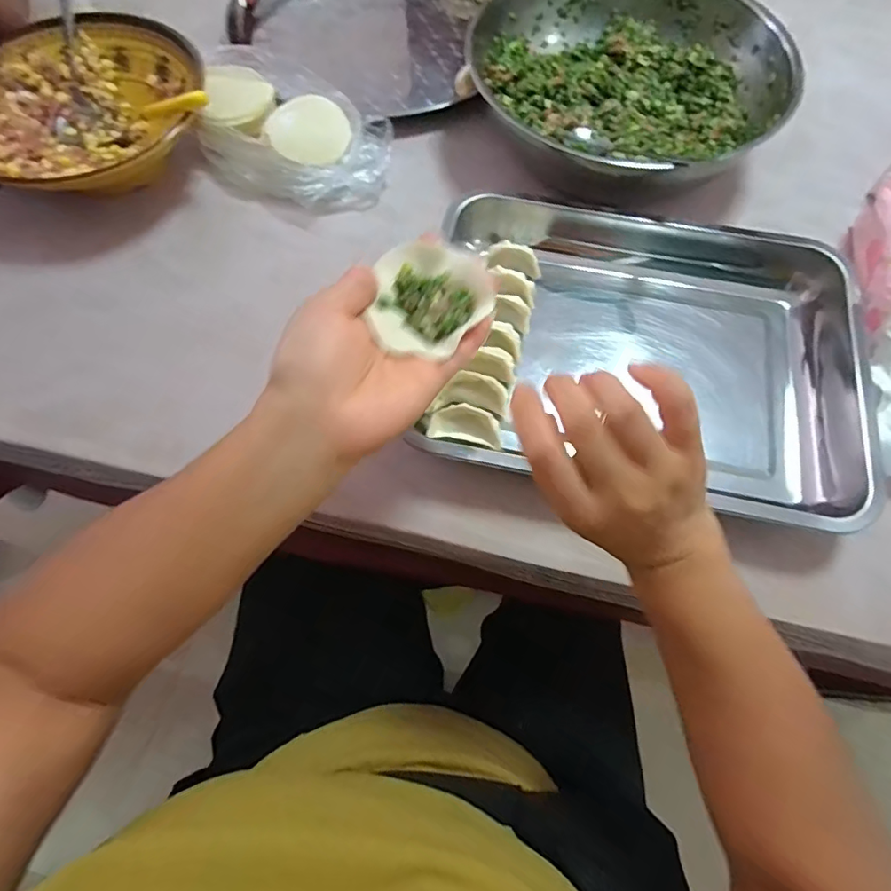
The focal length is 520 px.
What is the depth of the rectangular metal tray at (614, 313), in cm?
43.8
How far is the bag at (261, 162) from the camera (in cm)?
51.6
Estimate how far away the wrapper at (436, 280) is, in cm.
29.6
